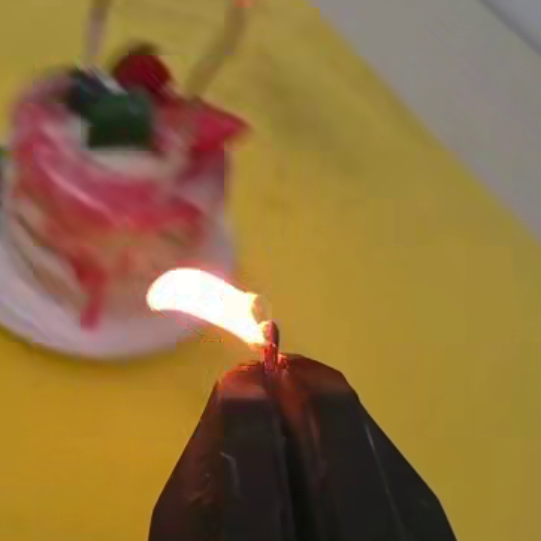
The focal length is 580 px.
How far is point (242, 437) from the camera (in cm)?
7.2
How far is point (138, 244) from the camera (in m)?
0.20
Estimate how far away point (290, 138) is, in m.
0.34
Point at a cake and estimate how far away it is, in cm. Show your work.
Pixel: (102, 214)
Opposite edges: (14, 107), (199, 253)
Span in the image = √((199 - 14)² + (253 - 107)²) = 236 px
True span ≈ 8.4 cm
Depth = focal length × true span / span in the image = 580 × 8.4 / 236 = 20.6 cm
